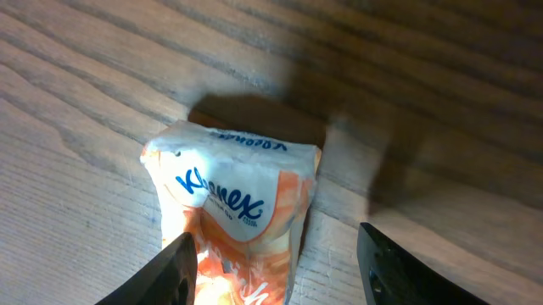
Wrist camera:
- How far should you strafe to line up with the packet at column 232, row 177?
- left by 1.1 centimetres
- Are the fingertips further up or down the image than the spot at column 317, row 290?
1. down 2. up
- 2
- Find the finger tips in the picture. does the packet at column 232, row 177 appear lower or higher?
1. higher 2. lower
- 1
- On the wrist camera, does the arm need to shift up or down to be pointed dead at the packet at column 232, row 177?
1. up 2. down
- 1
